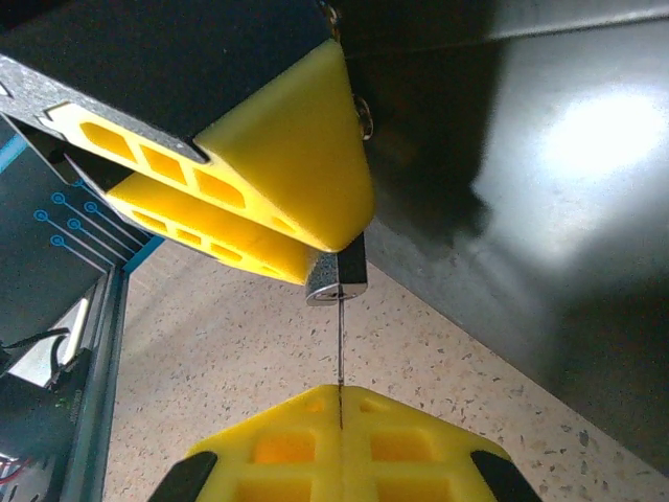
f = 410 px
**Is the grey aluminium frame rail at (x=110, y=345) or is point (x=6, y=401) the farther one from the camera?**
The farther one is the grey aluminium frame rail at (x=110, y=345).

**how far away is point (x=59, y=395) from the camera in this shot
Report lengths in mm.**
The depth is 398 mm.

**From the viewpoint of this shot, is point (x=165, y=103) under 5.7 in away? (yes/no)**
yes

